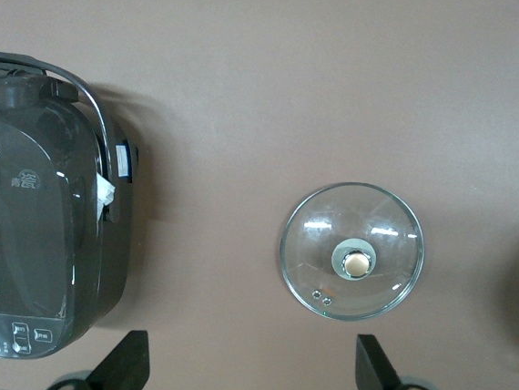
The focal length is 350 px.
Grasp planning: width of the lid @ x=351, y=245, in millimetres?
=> It measures about 239 mm.
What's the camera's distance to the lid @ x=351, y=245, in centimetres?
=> Depth: 55.5 cm.
